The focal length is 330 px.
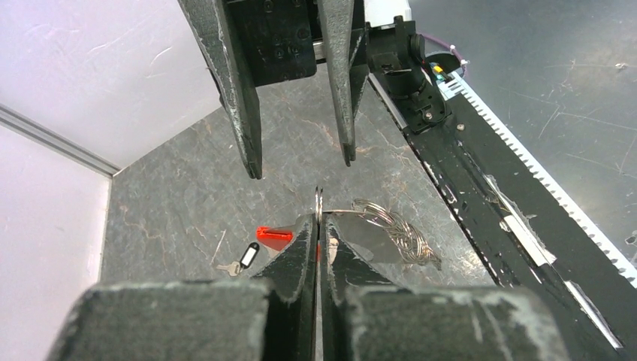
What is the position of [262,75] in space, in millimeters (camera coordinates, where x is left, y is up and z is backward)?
(36, 63, -193)

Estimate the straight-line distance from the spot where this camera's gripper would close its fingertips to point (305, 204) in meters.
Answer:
0.417

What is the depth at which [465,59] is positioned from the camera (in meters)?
0.564

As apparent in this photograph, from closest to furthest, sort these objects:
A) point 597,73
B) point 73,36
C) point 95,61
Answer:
point 597,73, point 73,36, point 95,61

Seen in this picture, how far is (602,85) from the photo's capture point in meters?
0.446

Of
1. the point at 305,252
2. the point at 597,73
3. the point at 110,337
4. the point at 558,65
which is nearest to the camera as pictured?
the point at 110,337

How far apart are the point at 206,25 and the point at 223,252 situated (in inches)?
20.16

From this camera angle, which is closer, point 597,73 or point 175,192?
point 597,73

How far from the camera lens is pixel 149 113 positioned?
81.1 cm

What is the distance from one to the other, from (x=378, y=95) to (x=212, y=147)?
39.5 centimetres

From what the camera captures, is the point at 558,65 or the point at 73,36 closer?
the point at 558,65

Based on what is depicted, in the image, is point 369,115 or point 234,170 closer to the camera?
point 369,115

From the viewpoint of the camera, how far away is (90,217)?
0.784 metres

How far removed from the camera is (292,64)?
0.626ft

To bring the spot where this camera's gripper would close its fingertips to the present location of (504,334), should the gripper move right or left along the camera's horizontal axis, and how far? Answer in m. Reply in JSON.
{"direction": "right", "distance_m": 0.019}

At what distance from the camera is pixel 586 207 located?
0.389 metres

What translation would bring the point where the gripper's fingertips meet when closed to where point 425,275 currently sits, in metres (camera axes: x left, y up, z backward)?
(-0.138, -0.107, -0.282)

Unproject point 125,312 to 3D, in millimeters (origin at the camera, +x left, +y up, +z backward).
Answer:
(20, -13, -32)

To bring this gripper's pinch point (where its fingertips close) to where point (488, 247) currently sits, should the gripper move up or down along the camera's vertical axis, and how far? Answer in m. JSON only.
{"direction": "down", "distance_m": 0.066}

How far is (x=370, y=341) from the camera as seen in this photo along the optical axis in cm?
3.1

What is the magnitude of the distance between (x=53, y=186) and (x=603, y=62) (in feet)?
3.531

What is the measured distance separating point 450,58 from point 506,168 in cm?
24.0

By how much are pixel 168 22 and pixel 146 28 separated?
4.7 centimetres

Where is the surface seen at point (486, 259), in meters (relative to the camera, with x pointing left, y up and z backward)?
(-0.207, -0.098, -0.410)

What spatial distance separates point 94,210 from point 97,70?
0.342 metres

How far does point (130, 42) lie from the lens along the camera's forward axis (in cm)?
67.4

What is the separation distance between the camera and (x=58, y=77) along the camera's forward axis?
27.04 inches
